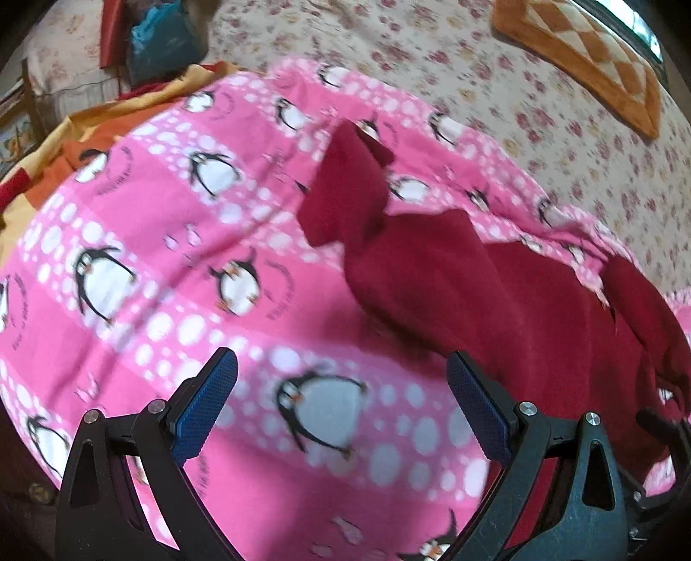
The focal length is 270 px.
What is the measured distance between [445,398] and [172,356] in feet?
0.581

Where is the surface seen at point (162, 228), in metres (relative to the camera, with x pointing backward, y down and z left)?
(-0.165, -0.041, 0.135)

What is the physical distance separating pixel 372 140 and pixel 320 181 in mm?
69

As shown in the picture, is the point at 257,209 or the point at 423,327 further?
the point at 257,209

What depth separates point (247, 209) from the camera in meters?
0.228

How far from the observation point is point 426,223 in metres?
0.212

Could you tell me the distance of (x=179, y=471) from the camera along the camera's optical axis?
4.3 centimetres

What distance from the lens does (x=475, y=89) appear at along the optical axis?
0.953ft

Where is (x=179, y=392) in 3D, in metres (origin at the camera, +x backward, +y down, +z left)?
(-0.074, 0.038, 0.056)

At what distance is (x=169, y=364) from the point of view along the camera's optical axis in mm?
141

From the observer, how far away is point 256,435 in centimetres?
12.2

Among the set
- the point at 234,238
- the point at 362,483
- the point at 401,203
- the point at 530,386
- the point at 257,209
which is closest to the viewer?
the point at 362,483

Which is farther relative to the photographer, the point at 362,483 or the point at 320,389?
the point at 320,389

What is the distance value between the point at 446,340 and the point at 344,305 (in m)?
0.073

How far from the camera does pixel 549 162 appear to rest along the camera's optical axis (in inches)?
11.16

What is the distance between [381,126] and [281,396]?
34.3 centimetres

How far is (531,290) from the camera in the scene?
209 mm
